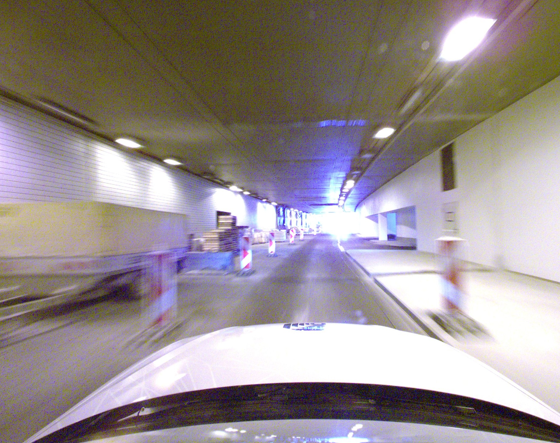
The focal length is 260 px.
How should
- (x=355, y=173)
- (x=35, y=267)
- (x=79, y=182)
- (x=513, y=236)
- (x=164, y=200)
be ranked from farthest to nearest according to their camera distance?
1. (x=355, y=173)
2. (x=164, y=200)
3. (x=79, y=182)
4. (x=513, y=236)
5. (x=35, y=267)

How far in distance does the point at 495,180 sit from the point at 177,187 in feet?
41.7

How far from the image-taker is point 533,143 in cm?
548

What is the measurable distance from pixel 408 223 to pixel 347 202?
16.3 meters

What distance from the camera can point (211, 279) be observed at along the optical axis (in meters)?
7.65

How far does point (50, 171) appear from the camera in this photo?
7149 millimetres

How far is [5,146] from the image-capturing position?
621 cm

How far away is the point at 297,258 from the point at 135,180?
7267 millimetres

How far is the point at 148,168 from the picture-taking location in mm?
11082

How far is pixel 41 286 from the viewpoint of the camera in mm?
4627

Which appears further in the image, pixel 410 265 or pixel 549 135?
pixel 410 265

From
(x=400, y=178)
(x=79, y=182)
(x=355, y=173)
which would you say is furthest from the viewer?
(x=400, y=178)

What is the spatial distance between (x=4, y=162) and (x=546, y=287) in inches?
455

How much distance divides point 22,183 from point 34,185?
23cm

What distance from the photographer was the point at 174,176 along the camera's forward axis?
42.4ft

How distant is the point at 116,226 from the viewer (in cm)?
478

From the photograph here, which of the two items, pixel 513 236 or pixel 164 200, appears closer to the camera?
pixel 513 236

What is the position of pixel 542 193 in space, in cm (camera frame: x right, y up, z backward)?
(581, 62, -528)

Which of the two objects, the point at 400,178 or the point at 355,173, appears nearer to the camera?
the point at 355,173

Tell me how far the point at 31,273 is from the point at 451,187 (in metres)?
11.4

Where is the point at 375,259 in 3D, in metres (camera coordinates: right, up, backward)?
(3.74, -1.45, -9.83)

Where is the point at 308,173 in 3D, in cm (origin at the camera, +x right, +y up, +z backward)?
(164, 266, -1462)

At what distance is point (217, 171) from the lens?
47.0 feet
